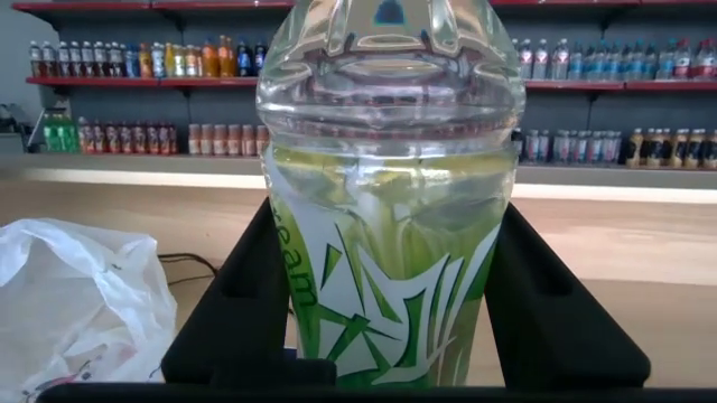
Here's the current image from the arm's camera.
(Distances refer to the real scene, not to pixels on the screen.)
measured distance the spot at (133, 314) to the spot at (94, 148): 201.3 centimeters
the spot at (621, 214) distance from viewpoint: 52.0 centimeters
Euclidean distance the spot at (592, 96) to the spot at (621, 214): 172.8 centimeters
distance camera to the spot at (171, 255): 61.1 centimeters
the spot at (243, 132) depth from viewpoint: 202.7 centimeters
